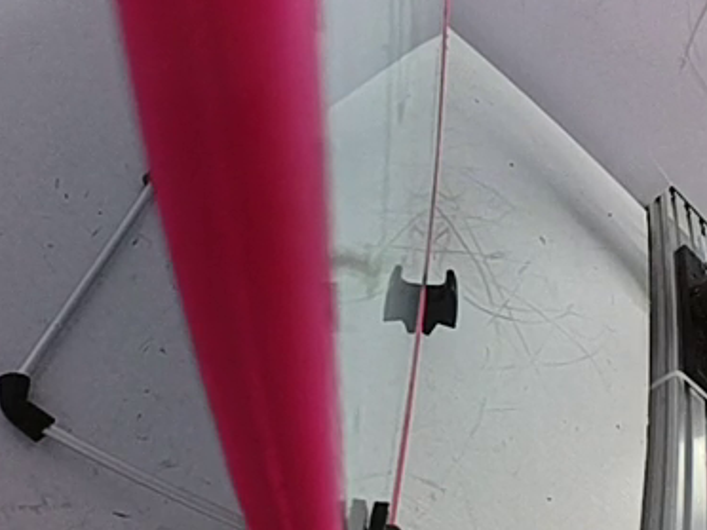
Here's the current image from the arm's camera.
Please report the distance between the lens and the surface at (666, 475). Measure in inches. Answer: 15.3
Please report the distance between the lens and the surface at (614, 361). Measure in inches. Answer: 17.5
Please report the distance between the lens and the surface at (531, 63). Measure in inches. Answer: 25.9
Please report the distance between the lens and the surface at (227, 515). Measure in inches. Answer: 9.0
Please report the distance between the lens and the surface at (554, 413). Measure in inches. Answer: 14.6
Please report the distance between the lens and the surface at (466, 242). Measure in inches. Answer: 16.6
